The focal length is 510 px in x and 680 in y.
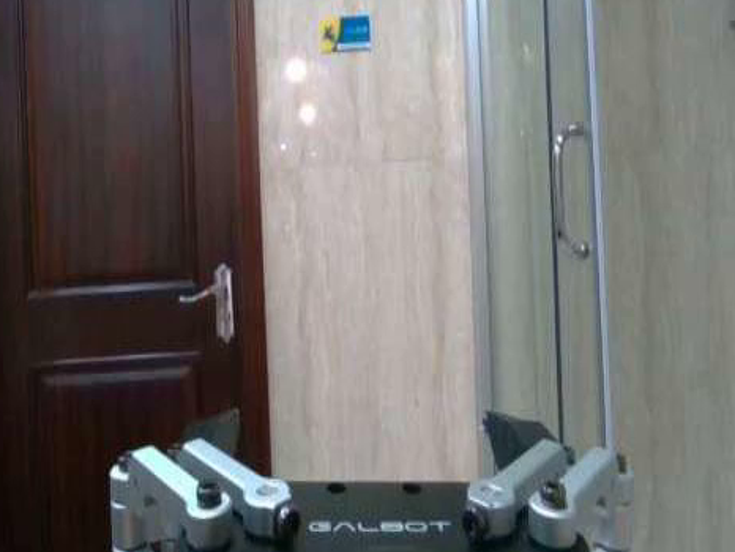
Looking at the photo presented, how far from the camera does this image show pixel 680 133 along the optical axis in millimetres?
1293

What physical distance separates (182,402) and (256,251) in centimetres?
37.0

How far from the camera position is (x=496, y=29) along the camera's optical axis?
1234mm

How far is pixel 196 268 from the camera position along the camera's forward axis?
1.281m

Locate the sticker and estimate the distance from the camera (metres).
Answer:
[344,32], 1.221 metres

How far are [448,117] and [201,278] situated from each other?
69.0cm

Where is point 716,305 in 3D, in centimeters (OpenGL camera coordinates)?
(86.1, -5.3, -130.2)

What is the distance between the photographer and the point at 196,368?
128.3 centimetres

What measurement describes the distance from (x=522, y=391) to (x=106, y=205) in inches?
43.06

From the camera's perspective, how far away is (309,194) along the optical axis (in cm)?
121.4

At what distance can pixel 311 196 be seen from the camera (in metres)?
1.214

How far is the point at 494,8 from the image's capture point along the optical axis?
1233 mm

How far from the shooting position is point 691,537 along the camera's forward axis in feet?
4.252

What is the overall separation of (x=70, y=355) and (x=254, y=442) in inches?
20.39

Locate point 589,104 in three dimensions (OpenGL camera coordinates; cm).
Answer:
(34.2, 19.9, -79.8)
